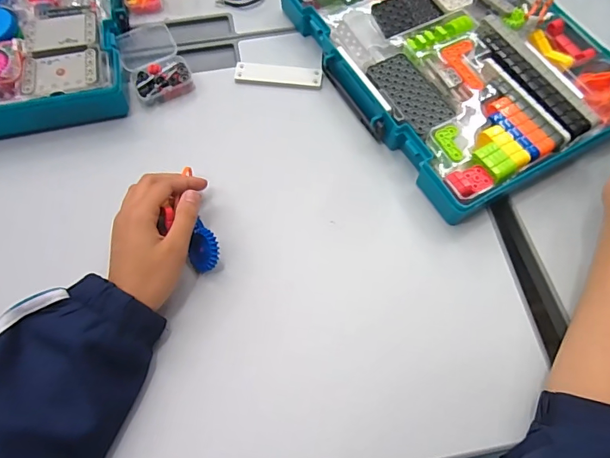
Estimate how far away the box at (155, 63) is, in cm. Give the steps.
Endpoints: (135, 27), (172, 98)
Actual size: about 9.2 cm
Apparent size = sqrt((172 - 135)^2 + (98 - 27)^2) = 80 px
Focal length: about 430 px
Distance from the camera = focal length * actual size / apparent size = 430 * 9.2 / 80 = 49.4 cm
